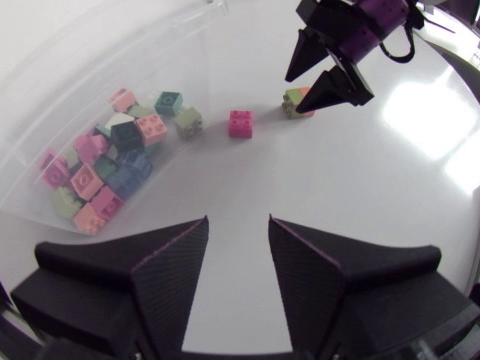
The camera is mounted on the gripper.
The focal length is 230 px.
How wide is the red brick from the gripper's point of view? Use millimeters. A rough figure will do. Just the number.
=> 32
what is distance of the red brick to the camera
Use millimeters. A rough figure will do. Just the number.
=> 292
